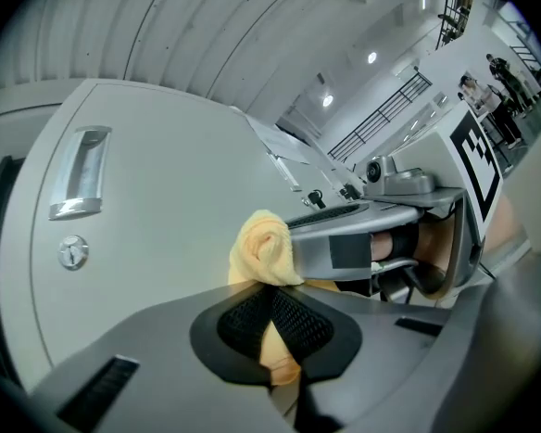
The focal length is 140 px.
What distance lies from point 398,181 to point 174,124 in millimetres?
254

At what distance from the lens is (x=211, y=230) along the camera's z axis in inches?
4.61

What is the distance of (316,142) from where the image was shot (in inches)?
214.55

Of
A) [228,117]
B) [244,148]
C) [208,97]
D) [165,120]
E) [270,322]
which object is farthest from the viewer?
[208,97]

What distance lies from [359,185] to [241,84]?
1585mm

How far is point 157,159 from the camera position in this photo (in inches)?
4.36

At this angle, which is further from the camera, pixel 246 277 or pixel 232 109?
pixel 232 109

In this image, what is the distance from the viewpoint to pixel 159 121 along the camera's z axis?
0.132 m

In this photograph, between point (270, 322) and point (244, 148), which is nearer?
point (270, 322)

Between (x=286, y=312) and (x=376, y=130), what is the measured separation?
7.383 meters

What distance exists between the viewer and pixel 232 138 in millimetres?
220

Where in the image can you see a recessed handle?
(81, 171)

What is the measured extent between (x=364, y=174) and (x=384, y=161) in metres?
6.925

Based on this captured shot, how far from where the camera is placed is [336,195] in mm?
488

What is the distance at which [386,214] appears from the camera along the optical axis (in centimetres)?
6.4

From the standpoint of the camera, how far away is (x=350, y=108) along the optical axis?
4.763 m

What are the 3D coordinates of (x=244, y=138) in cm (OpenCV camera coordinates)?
(-5.1, -15.2, 24.8)

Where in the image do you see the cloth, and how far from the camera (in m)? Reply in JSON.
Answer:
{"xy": [263, 249], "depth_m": 0.071}

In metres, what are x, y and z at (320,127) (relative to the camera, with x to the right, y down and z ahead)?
(2.386, -4.168, 5.681)
